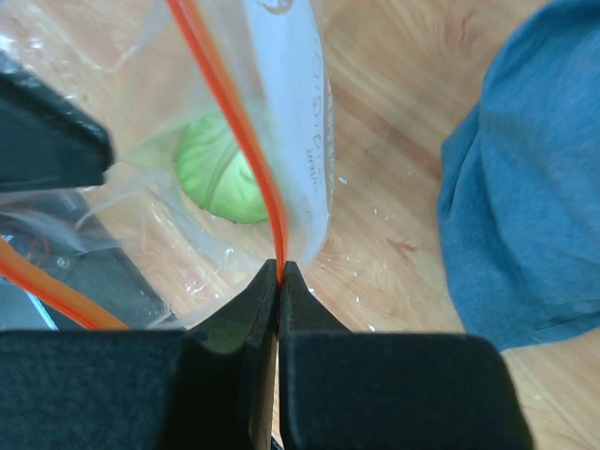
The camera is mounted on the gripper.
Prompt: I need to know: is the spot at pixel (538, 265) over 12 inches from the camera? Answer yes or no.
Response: No

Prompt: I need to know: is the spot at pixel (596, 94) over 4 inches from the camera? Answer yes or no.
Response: Yes

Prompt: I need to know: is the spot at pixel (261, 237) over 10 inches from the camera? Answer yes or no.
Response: Yes

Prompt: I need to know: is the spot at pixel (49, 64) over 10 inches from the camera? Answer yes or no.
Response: Yes

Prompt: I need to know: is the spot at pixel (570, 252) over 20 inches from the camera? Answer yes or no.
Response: No

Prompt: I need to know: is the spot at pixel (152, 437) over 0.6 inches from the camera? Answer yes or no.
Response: Yes

